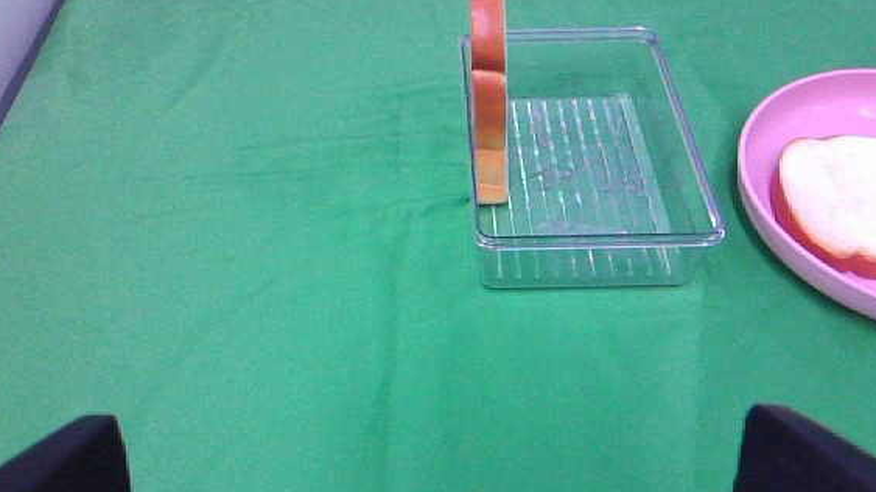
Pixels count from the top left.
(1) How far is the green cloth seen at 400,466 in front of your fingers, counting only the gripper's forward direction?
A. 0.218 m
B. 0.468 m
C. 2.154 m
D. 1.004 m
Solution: A
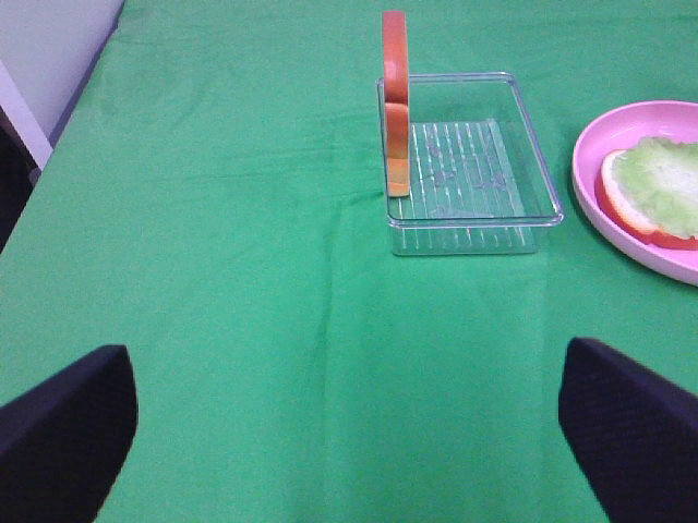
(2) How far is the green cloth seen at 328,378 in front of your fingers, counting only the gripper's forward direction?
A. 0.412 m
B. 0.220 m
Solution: B
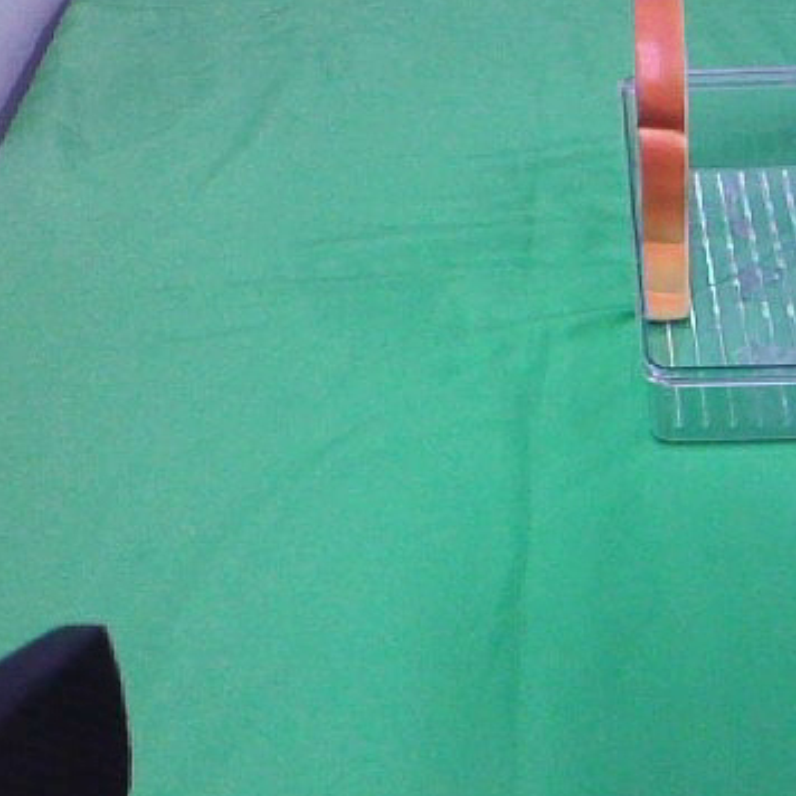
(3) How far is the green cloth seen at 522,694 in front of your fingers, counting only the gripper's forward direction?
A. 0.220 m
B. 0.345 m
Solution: A
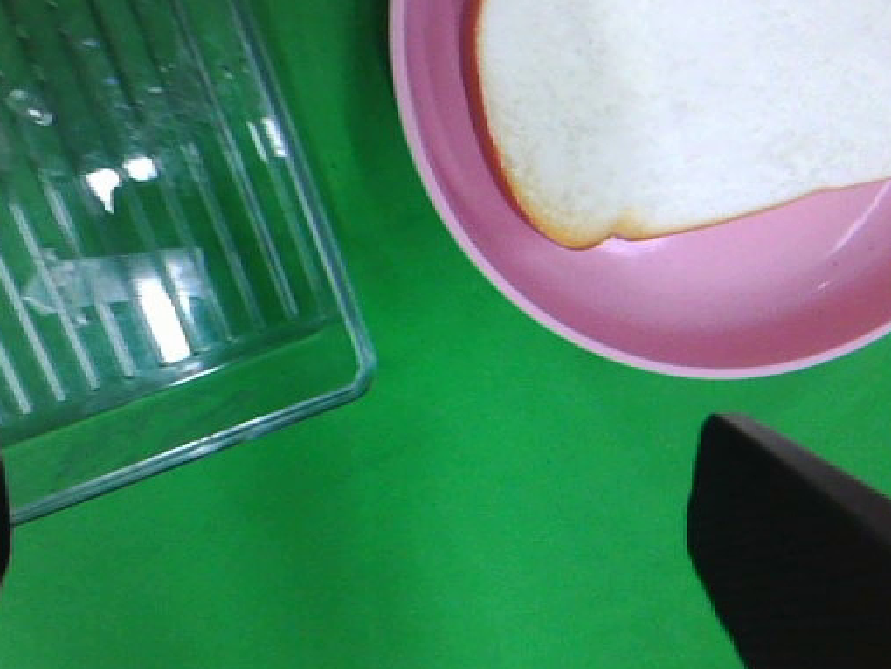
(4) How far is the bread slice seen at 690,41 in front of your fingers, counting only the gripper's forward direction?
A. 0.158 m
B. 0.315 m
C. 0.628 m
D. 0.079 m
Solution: A
